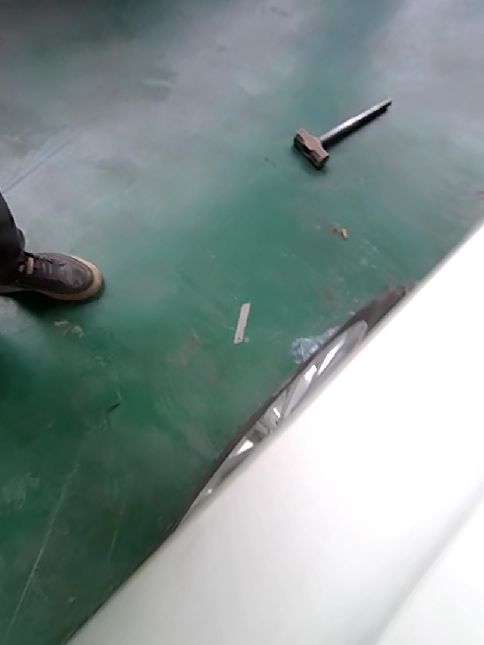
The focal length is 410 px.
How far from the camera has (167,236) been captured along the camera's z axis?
1.048 metres

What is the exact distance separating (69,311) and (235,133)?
64.9 cm

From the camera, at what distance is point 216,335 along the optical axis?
0.986m

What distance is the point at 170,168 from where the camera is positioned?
1089mm

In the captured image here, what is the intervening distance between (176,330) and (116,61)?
32.92 inches

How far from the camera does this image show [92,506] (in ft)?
2.819

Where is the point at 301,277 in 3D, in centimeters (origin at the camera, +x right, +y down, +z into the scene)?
(15.0, -11.4, 103.7)

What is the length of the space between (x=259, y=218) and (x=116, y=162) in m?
0.410

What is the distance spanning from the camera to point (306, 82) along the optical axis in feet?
3.914

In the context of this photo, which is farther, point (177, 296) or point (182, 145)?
point (182, 145)

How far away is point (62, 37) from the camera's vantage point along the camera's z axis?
1219 mm

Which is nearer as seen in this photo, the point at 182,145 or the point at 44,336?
the point at 44,336

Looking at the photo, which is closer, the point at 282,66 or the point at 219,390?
the point at 219,390

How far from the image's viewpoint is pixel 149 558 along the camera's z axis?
2.701 feet

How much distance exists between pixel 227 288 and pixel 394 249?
45.1cm

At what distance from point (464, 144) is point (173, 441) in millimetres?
1186

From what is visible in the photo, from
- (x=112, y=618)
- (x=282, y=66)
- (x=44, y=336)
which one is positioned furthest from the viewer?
(x=282, y=66)

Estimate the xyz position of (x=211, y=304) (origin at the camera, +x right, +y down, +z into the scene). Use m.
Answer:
(-0.075, -0.044, 1.006)

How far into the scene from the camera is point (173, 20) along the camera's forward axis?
1256 mm

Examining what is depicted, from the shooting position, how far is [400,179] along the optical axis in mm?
1166

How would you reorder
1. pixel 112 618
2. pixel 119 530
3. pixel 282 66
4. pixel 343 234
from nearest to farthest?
pixel 112 618 < pixel 119 530 < pixel 343 234 < pixel 282 66

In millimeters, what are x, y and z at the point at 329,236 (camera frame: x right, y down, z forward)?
(232, -227, 1084)

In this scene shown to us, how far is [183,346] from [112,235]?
1.116ft
